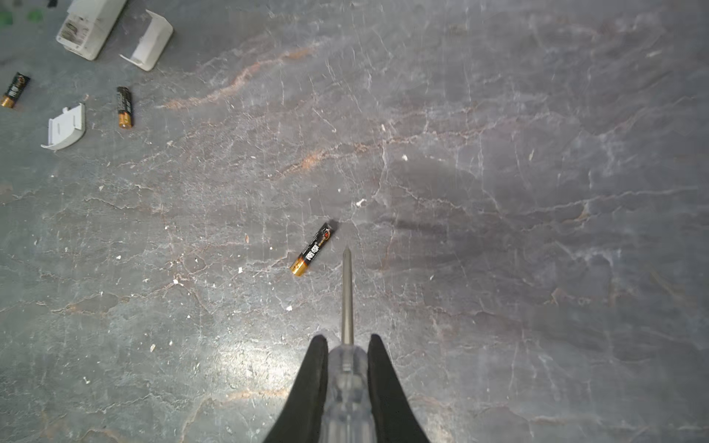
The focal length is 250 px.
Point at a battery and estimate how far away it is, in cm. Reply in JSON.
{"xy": [299, 266], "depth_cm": 19.4}
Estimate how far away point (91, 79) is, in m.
0.289
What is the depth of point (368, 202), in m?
0.194
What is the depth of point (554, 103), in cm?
17.6
